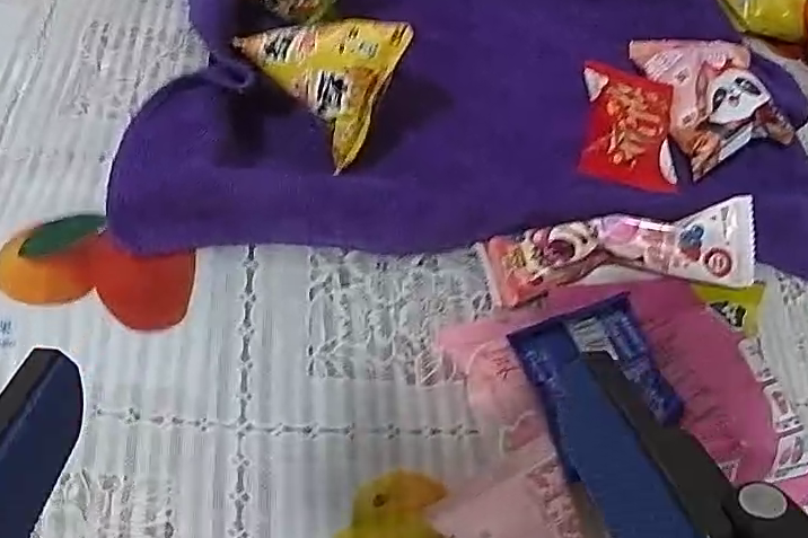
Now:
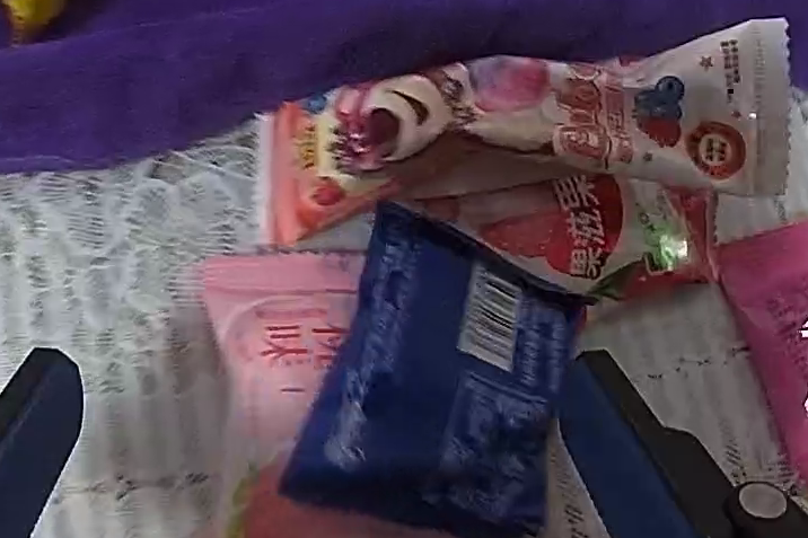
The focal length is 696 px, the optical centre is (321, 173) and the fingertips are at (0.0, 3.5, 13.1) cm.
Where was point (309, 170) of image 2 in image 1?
[522, 268]
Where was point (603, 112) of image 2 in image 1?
[665, 244]
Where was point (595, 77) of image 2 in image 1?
[662, 227]
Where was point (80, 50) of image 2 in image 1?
[394, 190]
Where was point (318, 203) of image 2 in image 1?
[529, 284]
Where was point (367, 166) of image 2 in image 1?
[557, 265]
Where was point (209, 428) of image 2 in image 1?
[445, 407]
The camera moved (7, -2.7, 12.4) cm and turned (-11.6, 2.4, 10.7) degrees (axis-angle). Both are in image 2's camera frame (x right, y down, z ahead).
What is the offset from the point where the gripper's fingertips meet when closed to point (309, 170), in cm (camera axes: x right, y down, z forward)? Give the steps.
Same point in image 1: (522, 268)
Lens distortion: small
With the camera's turn undone = (522, 268) rotated by (11.6, -2.4, -10.7) degrees = (491, 91)
Shift in x = 491 - 309 = 182 px
Pixels from centre = 491 - 321 = 170 px
Depth = (focal length * move right - pixels from centre * move ahead) / shift = (696 * 7 - 170 * 12.4) / 182 = (4872 - 2108) / 182 = 2764 / 182 = 15.2 cm
Right of the camera = (x - centre x) * depth / focal length = (309 - 321) * 15.2 / 696 = -0.3 cm
Down from the camera = (y - centre y) * depth / focal length = (170 - 173) * 15.2 / 696 = -0.1 cm
Offset = (right, down, depth) - fingertips = (-0.3, -0.1, 15.2) - (0.0, 3.5, 13.1) = (-0.3, -3.6, 2.1) cm
Is that point where the fingertips would close? no
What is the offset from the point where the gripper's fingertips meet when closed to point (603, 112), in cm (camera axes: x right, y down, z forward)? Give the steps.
Same point in image 1: (665, 244)
Lens distortion: too large to triangulate
Estimated depth ~ 13.9 cm
Right of the camera ~ 6.0 cm
Down from the camera ~ -1.3 cm
Offset = (right, down, depth) - fingertips = (6.0, -1.3, 13.9) - (0.0, 3.5, 13.1) = (6.0, -4.8, 0.8) cm
Is that point where the fingertips would close? no
